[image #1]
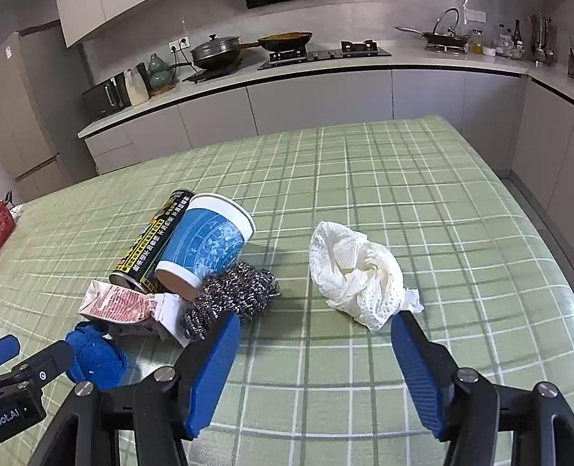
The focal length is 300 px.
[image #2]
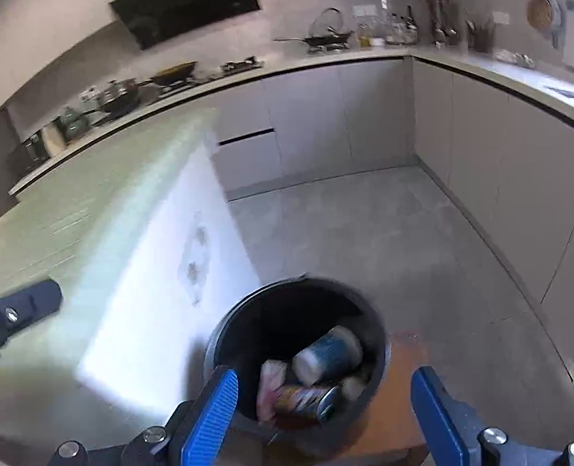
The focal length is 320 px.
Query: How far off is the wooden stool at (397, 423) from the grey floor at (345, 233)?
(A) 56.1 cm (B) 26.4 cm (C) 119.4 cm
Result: C
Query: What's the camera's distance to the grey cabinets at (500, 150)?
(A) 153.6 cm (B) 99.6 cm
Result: B
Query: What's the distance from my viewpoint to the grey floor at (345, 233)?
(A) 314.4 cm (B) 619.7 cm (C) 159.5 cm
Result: C
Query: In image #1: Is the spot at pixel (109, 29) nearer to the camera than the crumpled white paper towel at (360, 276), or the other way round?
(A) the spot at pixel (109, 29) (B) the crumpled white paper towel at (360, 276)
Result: B
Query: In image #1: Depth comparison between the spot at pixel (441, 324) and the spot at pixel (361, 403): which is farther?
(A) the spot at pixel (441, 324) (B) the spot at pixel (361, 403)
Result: A
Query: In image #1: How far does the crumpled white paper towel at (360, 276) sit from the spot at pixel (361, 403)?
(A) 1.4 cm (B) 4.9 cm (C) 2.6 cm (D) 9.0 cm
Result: D
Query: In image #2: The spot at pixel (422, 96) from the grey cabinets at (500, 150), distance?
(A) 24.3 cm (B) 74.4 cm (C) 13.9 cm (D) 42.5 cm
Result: B
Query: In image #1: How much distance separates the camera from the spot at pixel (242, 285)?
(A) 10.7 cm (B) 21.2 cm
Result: B
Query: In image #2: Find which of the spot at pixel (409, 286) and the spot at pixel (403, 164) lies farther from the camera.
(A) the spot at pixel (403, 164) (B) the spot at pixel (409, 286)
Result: A
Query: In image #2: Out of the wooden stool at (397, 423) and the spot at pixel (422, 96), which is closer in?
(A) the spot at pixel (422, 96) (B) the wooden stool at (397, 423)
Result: B
